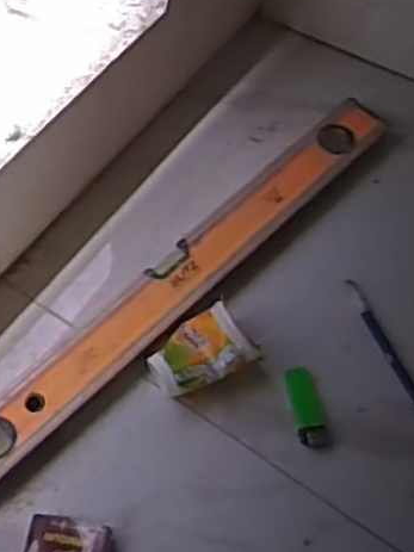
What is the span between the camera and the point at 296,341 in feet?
2.475

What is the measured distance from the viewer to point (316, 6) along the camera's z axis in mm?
903

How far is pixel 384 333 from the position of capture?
0.764 metres

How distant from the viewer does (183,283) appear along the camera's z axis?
29.21 inches

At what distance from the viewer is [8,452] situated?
2.111ft

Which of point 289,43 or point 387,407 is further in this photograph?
point 289,43

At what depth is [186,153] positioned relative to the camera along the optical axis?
0.858 meters

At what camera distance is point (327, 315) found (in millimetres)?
757

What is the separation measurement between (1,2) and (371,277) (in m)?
1.764

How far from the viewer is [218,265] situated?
75.4cm

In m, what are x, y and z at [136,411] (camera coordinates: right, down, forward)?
(-0.064, 0.125, 0.688)

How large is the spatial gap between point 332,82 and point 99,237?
34.4 cm

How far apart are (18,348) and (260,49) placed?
46.7 cm

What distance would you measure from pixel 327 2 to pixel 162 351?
46.6 centimetres

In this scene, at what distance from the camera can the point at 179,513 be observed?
66.4 cm

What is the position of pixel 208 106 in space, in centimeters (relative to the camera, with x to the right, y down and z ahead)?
(0.1, -19.3, 88.4)

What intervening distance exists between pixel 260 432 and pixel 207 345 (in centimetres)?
9.5

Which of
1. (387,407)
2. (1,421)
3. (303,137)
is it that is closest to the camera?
(1,421)

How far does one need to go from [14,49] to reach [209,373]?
1.610 m

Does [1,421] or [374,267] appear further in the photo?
[374,267]

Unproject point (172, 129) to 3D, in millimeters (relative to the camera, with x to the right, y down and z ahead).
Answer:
(-40, -165, 865)

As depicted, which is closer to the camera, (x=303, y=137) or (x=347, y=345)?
(x=347, y=345)

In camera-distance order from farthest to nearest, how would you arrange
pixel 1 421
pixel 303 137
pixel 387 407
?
pixel 303 137 > pixel 387 407 > pixel 1 421
